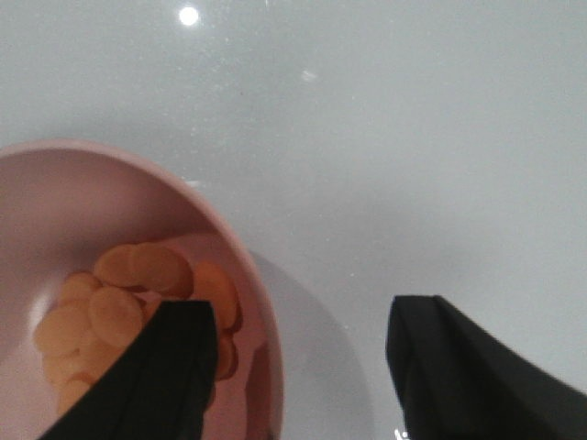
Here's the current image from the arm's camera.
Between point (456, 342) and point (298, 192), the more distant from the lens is point (298, 192).
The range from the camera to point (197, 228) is 16.3cm.
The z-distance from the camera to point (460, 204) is 17.5cm.
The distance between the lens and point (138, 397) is 7.7cm.
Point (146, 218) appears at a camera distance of 17.1cm.
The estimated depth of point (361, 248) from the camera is 17.8cm.
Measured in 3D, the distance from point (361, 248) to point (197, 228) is 6.4cm.
